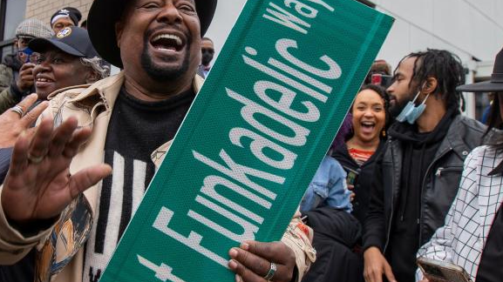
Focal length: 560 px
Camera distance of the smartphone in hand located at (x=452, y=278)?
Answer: It's 97.1 centimetres away.
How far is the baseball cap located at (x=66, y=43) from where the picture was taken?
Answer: It's roughly 143.9 centimetres from the lens.
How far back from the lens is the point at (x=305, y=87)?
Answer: That's 84.3 centimetres.
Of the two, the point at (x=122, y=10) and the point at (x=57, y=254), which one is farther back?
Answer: The point at (x=122, y=10), I'd say.
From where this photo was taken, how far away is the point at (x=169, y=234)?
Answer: I'd estimate 83.8 centimetres.
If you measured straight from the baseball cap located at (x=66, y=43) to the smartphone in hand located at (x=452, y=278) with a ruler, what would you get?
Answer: Around 104.8 centimetres.
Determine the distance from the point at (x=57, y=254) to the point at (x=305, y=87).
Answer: Best guess: 44.9 centimetres.
